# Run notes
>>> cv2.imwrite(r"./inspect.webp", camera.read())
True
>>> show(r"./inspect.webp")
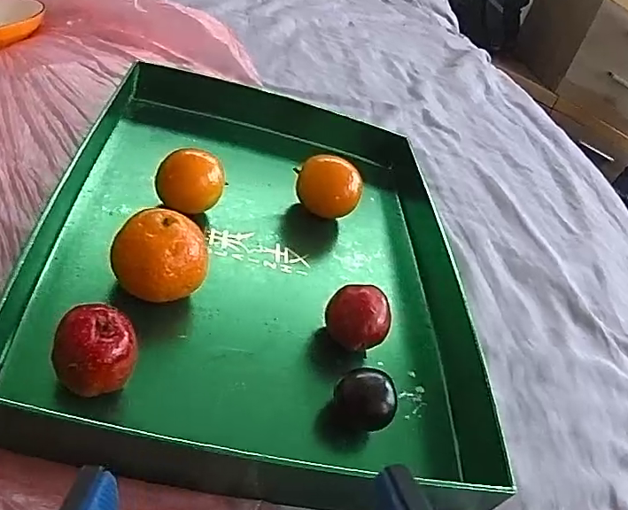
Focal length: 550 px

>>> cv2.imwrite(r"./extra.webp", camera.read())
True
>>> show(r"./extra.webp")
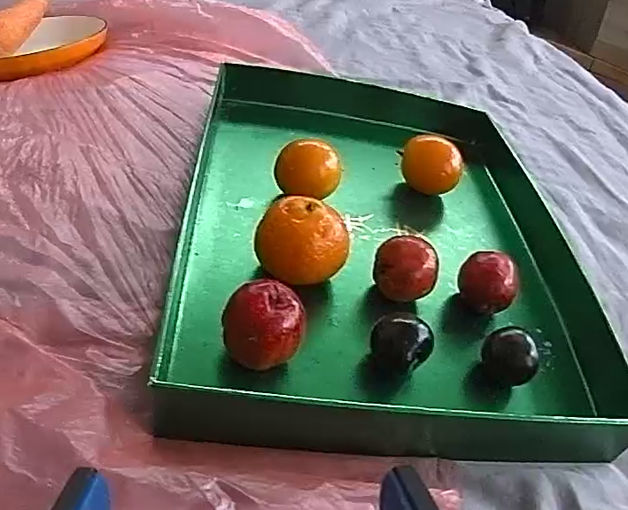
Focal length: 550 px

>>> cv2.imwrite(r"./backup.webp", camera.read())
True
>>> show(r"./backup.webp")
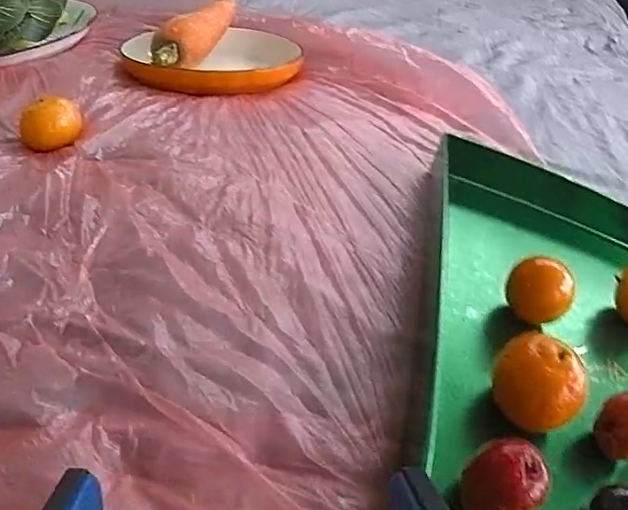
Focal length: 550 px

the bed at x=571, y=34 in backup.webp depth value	1021 mm
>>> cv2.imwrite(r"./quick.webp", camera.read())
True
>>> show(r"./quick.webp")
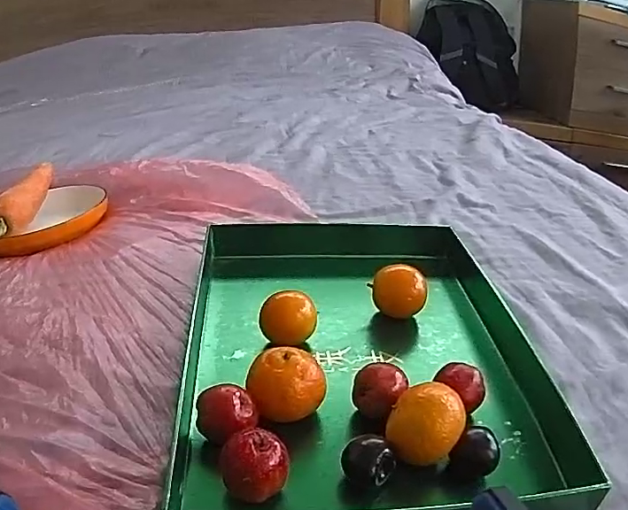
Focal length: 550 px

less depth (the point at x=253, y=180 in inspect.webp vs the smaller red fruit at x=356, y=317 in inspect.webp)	the smaller red fruit at x=356, y=317 in inspect.webp
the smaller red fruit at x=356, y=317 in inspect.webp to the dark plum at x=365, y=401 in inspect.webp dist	44 mm
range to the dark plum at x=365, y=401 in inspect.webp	228 mm
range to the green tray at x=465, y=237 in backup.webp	337 mm
